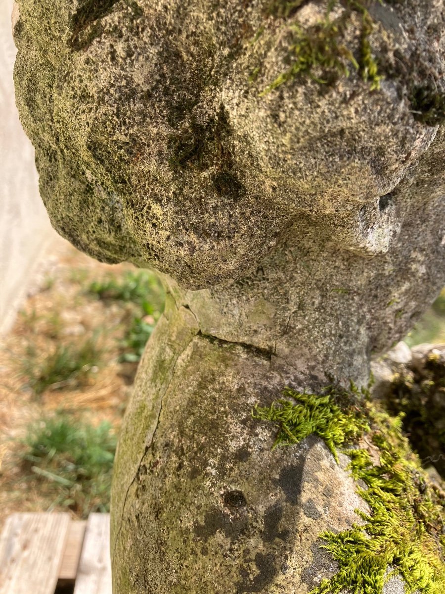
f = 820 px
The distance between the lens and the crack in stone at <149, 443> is 43.7 cm.
